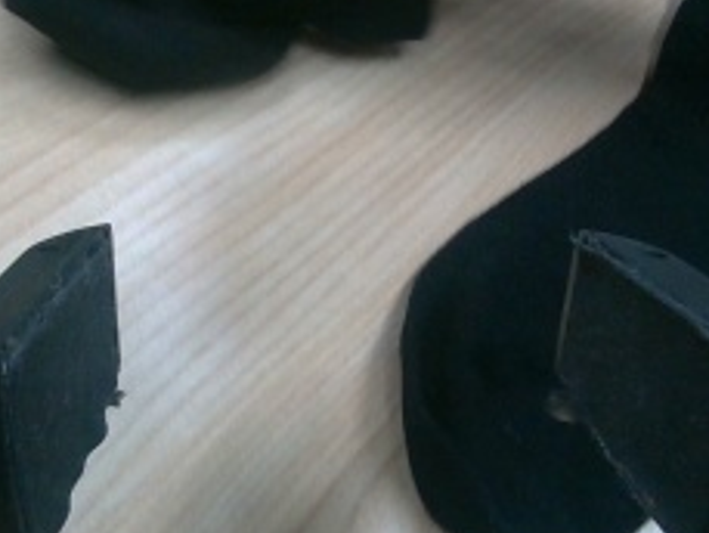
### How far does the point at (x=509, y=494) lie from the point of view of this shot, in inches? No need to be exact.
~6 inches

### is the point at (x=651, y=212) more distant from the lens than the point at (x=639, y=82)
no

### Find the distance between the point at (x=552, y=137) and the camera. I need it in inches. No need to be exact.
~9 inches

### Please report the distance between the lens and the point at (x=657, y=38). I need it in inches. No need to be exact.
~11 inches

